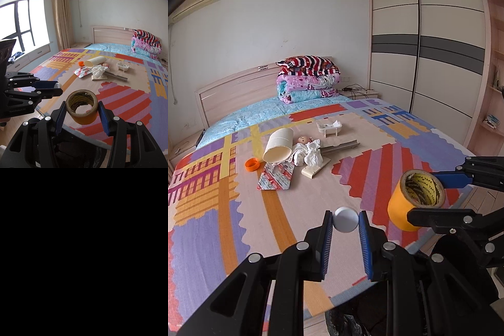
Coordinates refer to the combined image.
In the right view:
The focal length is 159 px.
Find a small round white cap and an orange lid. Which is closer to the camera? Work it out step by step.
Small round white cap: pixel (345, 219), depth ~ 11.7 cm
Orange lid: pixel (252, 164), depth ~ 27.7 cm
Depths: 11.7 < 27.7
Closer to the camera: small round white cap
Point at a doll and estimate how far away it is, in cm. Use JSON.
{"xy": [303, 139], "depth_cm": 30.4}
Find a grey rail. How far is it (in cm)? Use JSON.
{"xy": [341, 147], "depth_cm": 30.3}
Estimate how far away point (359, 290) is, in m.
0.136
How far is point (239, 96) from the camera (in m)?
1.379
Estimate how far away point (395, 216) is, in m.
0.136
